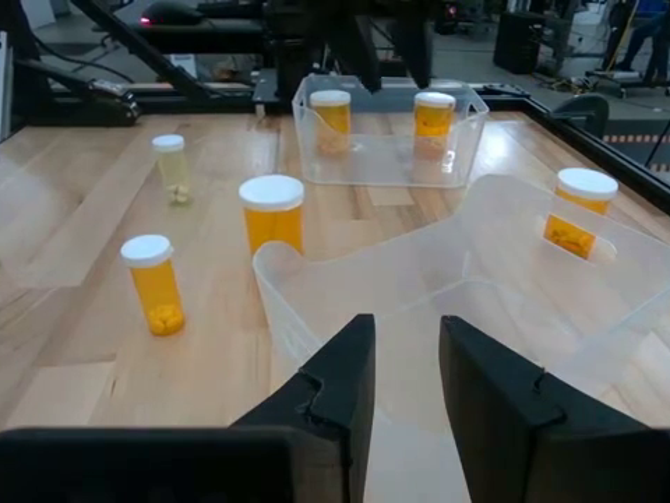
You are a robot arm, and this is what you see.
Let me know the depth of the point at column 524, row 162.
approx. 56.0 centimeters
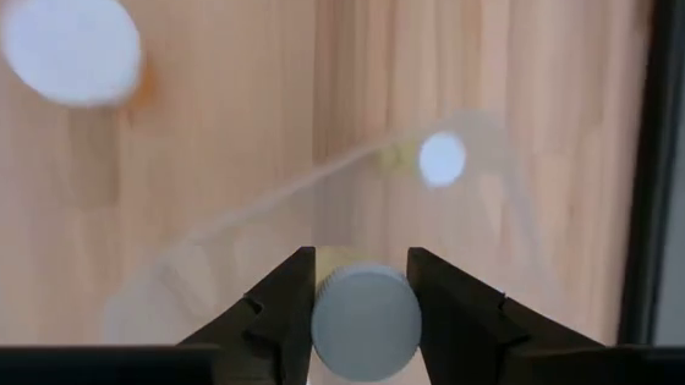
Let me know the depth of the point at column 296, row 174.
approx. 25.7 centimeters
